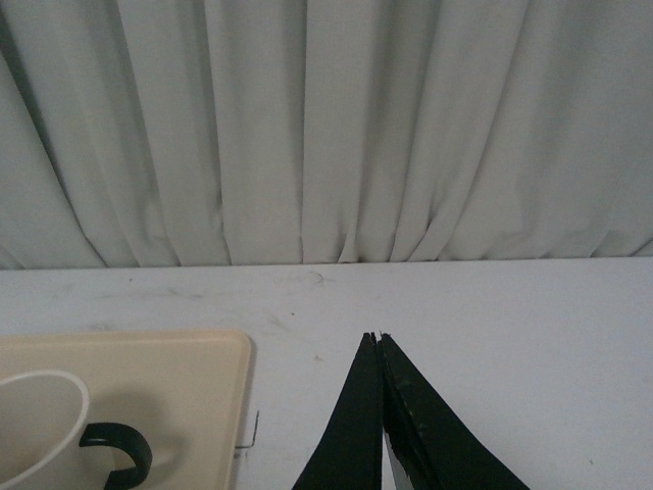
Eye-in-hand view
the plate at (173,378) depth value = 16 in.
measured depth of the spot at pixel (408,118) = 18 in.
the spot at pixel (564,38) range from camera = 16 in.
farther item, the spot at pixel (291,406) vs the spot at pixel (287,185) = The spot at pixel (287,185).
